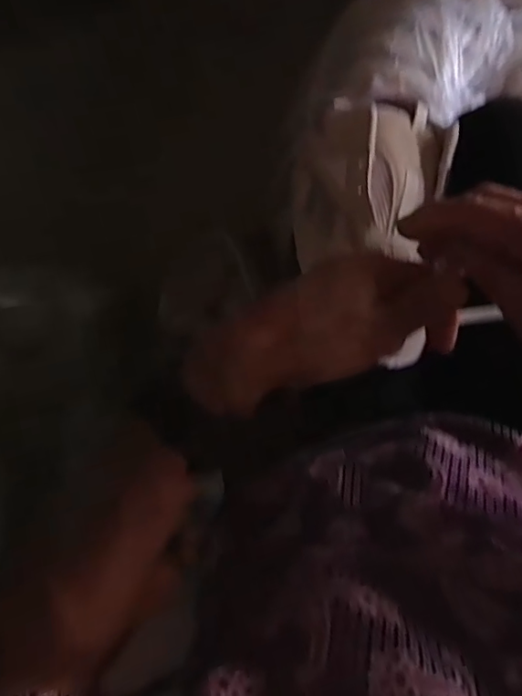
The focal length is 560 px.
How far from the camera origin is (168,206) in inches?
40.14

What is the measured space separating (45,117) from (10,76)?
78mm

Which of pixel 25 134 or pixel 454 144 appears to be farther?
pixel 25 134

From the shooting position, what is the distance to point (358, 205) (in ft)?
1.328

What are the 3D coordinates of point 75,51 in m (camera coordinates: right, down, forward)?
(-0.305, -0.492, 0.891)

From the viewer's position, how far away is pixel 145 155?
98.8 centimetres

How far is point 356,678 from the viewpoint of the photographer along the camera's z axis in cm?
24.1

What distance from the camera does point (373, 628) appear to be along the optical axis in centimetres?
25.6

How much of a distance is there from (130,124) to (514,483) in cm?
87.4

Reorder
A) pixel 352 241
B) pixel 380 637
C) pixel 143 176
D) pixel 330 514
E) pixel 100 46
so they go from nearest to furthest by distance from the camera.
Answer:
pixel 380 637
pixel 330 514
pixel 352 241
pixel 100 46
pixel 143 176

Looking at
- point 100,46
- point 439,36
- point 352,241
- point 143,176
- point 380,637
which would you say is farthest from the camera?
point 143,176

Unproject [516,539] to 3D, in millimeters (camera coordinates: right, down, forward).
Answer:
(129, 95, 284)

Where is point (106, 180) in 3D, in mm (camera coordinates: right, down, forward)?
(-268, -299, 970)

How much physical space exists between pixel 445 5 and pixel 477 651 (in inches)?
24.20

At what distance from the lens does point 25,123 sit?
924 millimetres

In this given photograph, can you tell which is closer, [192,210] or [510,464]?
[510,464]

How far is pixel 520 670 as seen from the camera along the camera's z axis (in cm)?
24.6

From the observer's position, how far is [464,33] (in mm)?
565

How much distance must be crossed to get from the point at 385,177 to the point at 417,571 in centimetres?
26.8

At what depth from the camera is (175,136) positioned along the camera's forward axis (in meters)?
1.011

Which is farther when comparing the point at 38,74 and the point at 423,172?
the point at 38,74

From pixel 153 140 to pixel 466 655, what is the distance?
941 mm

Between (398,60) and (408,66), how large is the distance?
1.3cm
